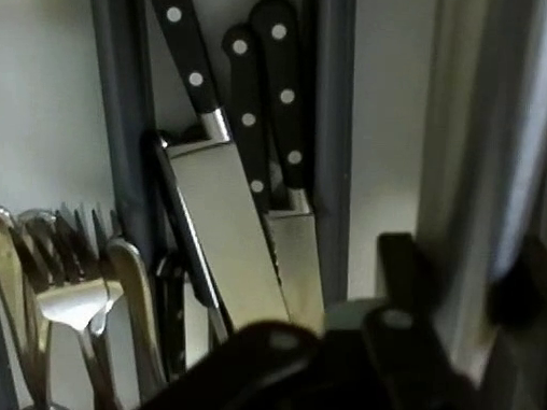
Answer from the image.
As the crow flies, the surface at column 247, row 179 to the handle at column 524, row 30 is 32.3 cm.
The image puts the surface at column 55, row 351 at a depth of 51.2 cm.
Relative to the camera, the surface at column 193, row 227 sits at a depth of 44.7 cm.
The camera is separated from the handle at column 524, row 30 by 12.0 cm.
